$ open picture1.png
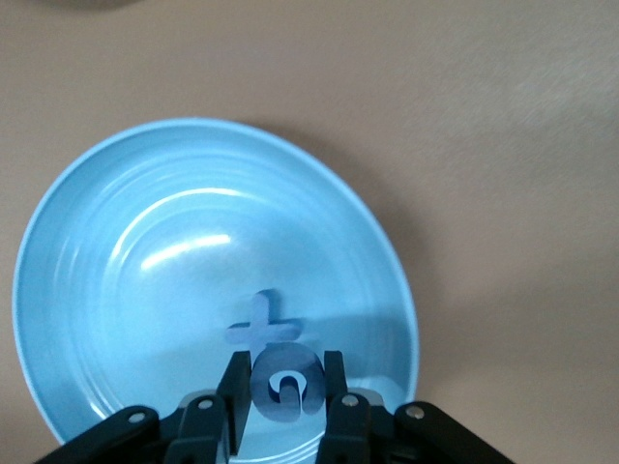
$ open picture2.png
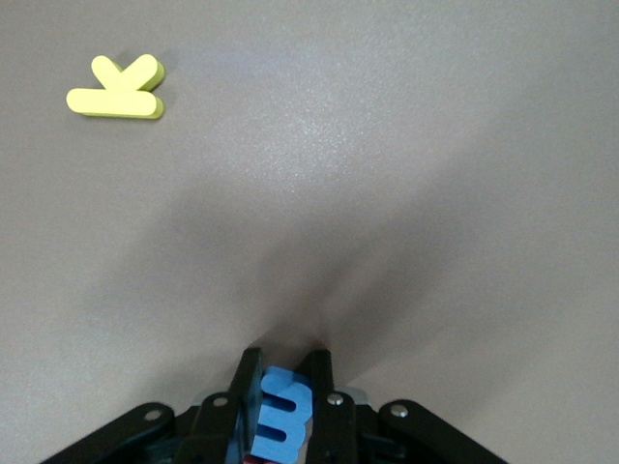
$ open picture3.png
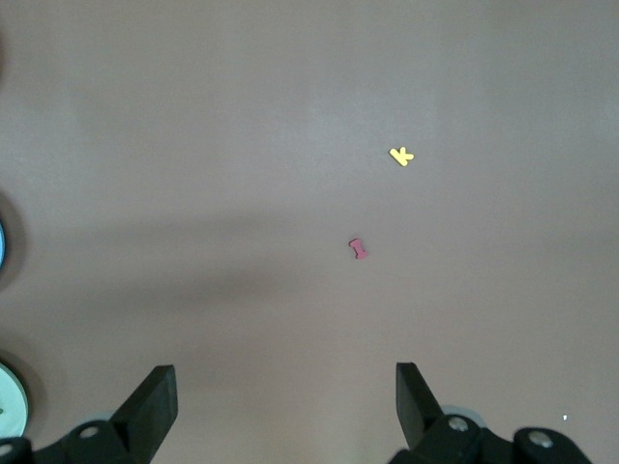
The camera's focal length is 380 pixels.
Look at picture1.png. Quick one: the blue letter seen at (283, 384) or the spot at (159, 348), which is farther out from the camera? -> the spot at (159, 348)
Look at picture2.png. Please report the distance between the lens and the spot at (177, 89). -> 0.144 meters
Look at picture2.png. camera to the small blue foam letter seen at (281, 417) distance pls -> 0.150 meters
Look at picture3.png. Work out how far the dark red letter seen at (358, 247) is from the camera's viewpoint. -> 0.600 meters
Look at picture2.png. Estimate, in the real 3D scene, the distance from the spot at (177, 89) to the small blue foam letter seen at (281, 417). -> 0.136 meters
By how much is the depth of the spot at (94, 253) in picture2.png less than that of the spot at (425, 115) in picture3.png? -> 0.424 meters
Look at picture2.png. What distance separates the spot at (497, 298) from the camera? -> 0.153 meters
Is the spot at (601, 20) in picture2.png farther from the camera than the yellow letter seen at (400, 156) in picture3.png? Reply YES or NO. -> NO
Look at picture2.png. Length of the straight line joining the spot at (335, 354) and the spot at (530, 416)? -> 0.088 meters
